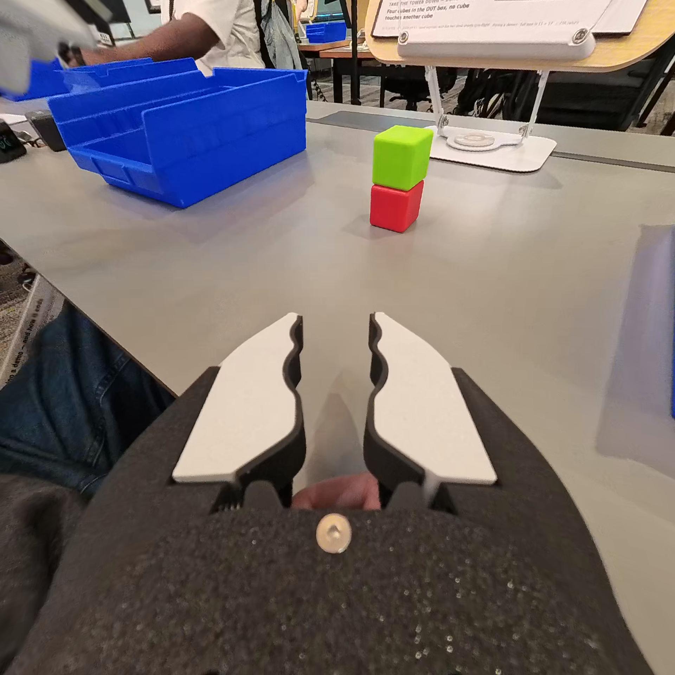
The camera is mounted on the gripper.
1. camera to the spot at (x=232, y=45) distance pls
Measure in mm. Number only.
1070
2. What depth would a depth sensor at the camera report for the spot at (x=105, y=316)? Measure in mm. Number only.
237
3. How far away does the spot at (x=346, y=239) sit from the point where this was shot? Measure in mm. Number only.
299
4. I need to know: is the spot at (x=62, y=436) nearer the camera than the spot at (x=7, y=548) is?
no
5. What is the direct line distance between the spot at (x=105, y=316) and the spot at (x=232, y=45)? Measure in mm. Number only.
1386
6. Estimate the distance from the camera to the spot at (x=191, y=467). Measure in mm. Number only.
63
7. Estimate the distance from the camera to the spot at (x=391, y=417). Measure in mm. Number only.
76
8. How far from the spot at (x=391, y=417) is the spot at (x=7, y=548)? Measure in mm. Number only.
271
